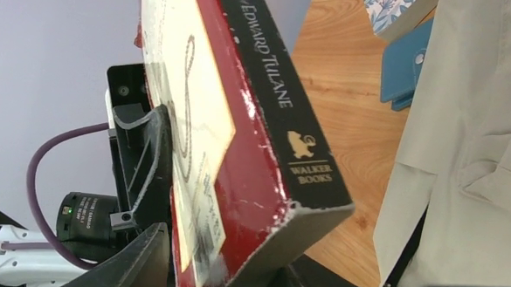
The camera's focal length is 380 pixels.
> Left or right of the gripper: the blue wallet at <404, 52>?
right
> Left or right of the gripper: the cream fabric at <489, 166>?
right
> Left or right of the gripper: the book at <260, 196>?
right
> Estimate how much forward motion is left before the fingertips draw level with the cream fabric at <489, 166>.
7 centimetres
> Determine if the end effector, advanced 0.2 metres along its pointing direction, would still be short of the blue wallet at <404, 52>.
yes
